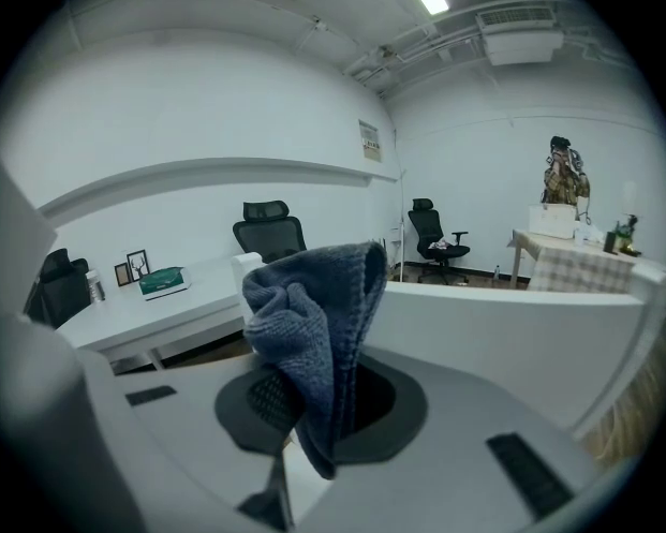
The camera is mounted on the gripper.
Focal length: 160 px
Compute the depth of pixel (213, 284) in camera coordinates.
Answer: ~43.8 centimeters.
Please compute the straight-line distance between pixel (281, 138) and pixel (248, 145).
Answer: ~29.9 centimeters.
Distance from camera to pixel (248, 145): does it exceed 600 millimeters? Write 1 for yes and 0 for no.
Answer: 1
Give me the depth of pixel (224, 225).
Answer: ~108.3 centimeters.
